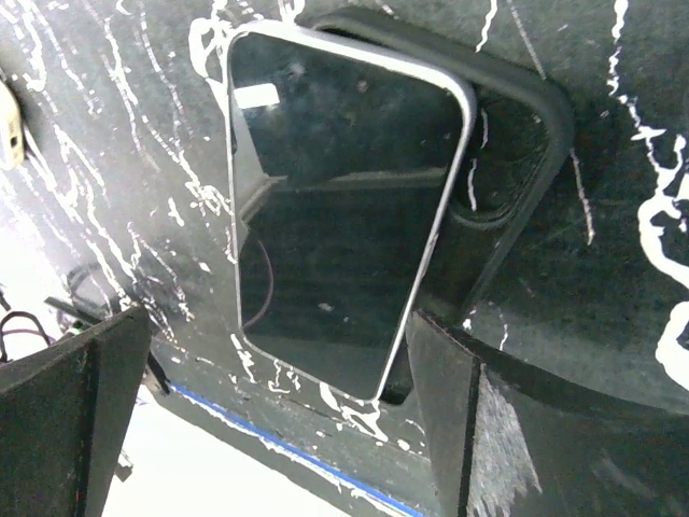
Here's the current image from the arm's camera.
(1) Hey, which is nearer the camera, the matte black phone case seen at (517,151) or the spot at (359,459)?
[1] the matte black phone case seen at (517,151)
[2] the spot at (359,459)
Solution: [1]
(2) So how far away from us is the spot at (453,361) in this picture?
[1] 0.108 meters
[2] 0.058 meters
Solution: [1]
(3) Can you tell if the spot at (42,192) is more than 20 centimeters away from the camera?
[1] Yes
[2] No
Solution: [1]
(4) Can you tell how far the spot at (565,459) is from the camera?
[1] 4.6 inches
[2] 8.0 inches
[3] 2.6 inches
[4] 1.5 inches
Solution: [3]
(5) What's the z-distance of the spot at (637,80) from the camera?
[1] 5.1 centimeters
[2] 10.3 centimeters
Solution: [2]
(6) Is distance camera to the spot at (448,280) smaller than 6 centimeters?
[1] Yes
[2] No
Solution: [2]
